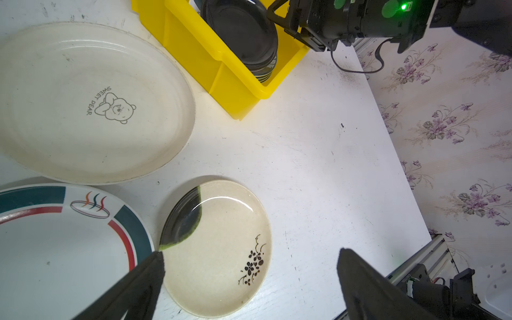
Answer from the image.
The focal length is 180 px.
If you counted objects on each side of the photo's vertical midline, which side's count, right or left, would include the bear drawing? left
In 'from the camera, the flower sprig is on the ___ of the bear drawing', which option is incorrect, left or right? left
